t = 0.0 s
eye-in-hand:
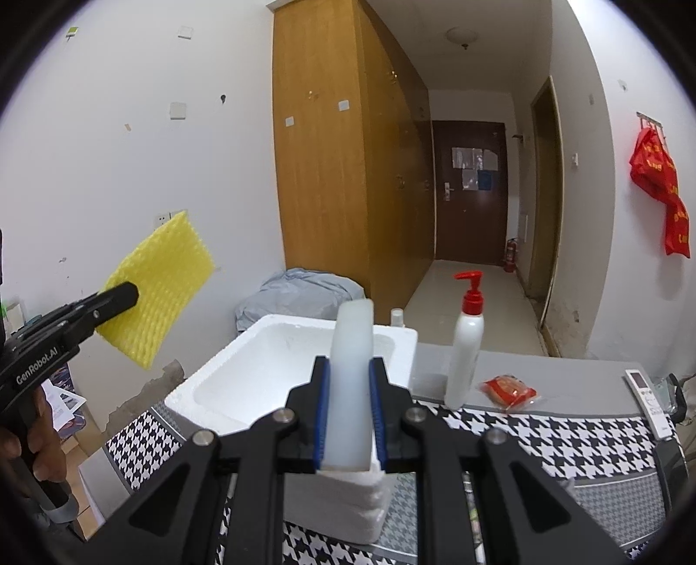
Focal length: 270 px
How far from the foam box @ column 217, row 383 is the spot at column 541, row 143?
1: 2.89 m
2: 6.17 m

1

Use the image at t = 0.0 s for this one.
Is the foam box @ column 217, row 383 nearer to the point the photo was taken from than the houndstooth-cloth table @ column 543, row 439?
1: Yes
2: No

1

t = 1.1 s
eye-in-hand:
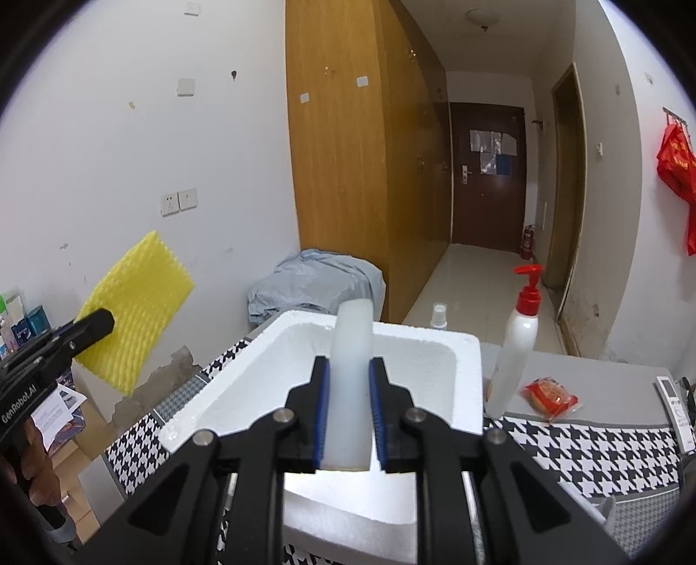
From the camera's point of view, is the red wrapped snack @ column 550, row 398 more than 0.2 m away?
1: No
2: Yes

2

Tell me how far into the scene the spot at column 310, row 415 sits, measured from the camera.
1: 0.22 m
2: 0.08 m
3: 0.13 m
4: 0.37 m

2

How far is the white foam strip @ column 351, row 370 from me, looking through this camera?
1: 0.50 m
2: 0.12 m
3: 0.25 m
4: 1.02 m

2

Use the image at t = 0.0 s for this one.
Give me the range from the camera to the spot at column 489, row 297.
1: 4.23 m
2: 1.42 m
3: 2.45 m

3

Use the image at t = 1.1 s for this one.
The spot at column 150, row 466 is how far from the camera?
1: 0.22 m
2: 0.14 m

1

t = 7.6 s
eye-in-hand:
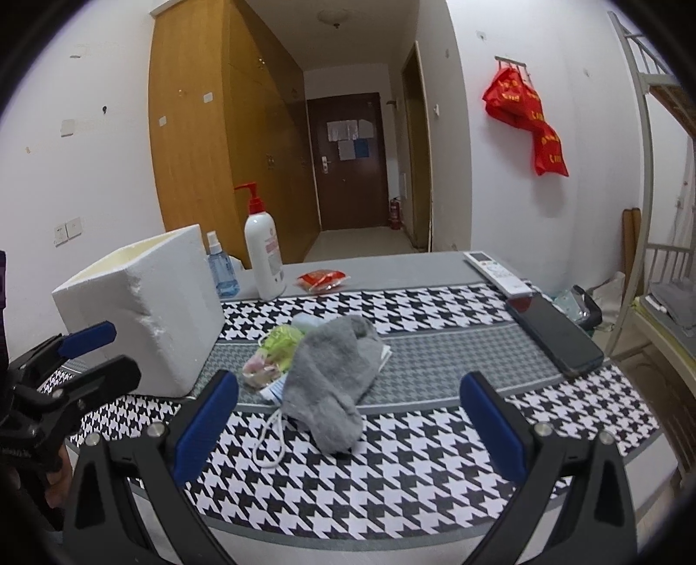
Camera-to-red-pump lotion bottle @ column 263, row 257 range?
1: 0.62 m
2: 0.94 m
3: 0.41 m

3

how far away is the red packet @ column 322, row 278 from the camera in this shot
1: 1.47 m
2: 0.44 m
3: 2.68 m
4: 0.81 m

2

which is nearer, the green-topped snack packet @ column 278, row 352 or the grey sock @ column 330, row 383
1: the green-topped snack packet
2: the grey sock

2

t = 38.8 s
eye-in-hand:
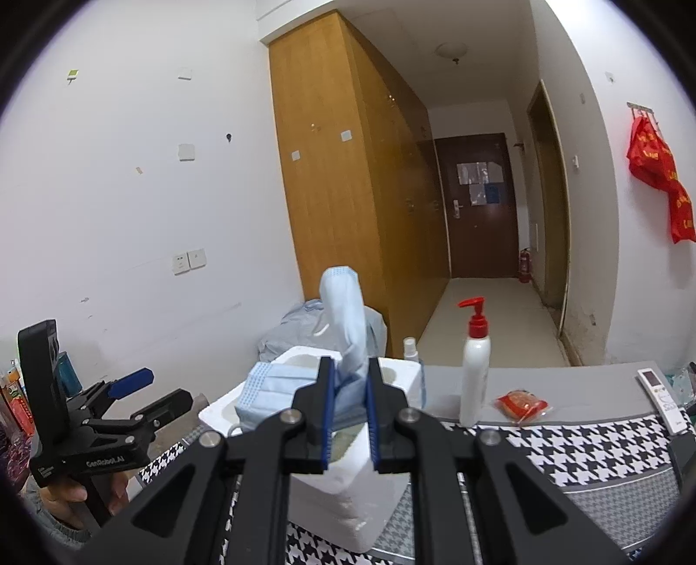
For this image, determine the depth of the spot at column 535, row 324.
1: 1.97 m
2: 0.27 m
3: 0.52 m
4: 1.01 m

1

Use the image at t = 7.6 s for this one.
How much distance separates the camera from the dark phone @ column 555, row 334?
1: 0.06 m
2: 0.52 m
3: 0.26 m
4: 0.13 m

3

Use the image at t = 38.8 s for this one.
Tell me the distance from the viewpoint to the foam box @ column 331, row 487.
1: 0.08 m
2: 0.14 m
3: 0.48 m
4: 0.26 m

2

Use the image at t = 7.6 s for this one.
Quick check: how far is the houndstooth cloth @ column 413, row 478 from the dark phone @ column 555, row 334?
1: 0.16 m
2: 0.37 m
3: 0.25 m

3

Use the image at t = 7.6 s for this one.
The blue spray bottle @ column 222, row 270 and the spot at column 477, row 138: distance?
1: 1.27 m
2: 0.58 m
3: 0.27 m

1

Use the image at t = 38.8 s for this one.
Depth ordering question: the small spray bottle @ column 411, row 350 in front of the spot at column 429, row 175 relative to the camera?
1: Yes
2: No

1

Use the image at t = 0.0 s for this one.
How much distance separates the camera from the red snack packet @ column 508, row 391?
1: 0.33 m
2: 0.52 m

1

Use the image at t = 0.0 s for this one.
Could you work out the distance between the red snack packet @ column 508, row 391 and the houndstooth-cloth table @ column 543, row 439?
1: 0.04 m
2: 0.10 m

2

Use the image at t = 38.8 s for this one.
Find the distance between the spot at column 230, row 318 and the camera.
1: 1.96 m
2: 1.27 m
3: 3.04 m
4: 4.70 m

2

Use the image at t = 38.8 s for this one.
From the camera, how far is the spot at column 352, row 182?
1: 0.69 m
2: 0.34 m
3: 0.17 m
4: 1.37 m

4

